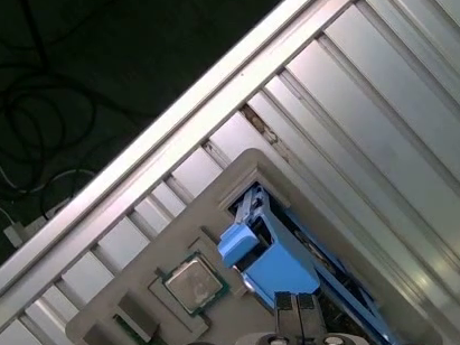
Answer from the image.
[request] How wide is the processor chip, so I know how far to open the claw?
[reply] Approximately 1.3 inches
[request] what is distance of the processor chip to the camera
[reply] Approximately 12.9 inches
